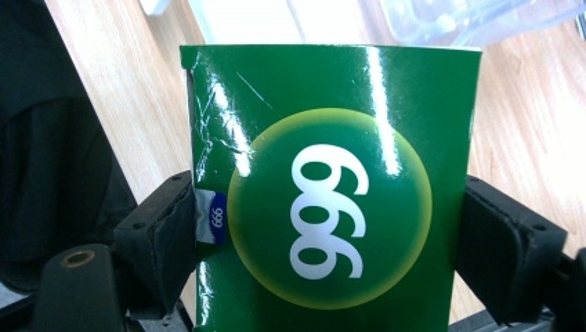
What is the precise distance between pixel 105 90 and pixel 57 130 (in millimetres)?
72

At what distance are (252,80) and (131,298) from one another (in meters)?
0.06

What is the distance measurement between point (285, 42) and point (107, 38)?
170 mm

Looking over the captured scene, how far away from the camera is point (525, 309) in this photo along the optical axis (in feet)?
0.21

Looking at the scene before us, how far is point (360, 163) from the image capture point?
0.07 meters

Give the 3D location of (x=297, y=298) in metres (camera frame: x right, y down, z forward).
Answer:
(0.002, 0.036, 0.082)

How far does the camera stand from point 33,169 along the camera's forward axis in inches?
11.54

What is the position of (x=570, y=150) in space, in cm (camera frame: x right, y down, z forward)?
(30.2, -1.7, 32.4)

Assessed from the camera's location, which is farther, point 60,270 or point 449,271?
point 449,271

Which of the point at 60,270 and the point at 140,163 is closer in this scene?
the point at 60,270

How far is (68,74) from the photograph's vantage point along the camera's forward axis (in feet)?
0.98

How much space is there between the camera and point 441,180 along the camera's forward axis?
7.6 cm

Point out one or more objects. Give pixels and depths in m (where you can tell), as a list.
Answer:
- green box (332, 187): 0.076 m
- clear plastic container (469, 14)

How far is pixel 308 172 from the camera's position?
0.08 m

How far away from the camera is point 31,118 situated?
287mm

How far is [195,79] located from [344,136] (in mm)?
39

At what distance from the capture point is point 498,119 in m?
0.32
